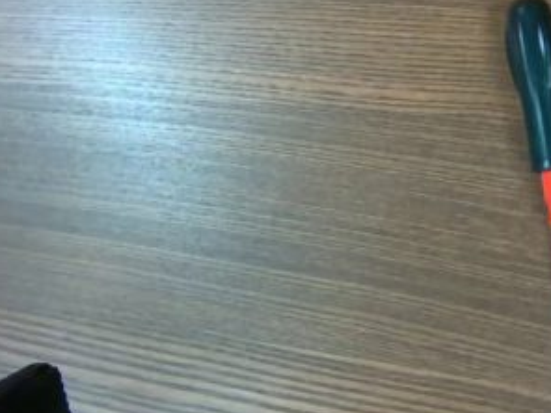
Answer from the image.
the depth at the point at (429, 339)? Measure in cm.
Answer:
~27.3 centimeters.
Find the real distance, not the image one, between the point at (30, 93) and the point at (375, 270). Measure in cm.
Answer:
~21.4 centimeters.
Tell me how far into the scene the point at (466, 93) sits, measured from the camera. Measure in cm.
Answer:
~26.8 centimeters.
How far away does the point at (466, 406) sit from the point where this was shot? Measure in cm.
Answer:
~26.7 centimeters.
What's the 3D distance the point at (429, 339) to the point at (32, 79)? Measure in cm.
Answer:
~25.5 centimeters.
